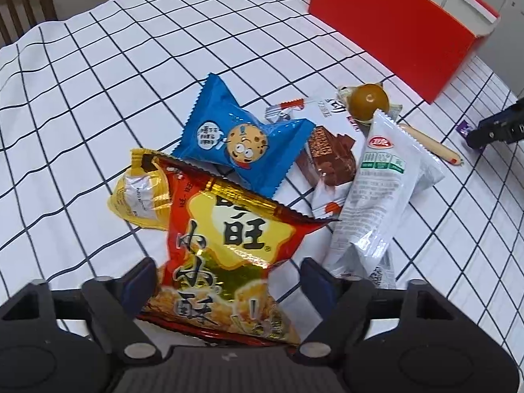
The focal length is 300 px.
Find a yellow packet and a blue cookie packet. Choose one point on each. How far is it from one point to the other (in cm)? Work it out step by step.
Yellow packet: pixel (139, 197), depth ≈ 16.8 cm
Blue cookie packet: pixel (243, 137), depth ≈ 18.4 cm
Gap across the image ≈ 7.1 cm
Depth gap = 18.4 - 16.8 = 1.6 cm
Total distance = √(gap across the image² + depth gap²) = √(7.1² + 1.6²) = 7.3 cm
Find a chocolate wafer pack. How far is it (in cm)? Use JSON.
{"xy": [331, 156], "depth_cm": 20.0}
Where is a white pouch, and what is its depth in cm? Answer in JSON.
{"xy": [378, 193], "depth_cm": 16.8}
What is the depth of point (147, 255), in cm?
19.0
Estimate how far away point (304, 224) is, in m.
0.15
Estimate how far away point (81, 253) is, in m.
0.19
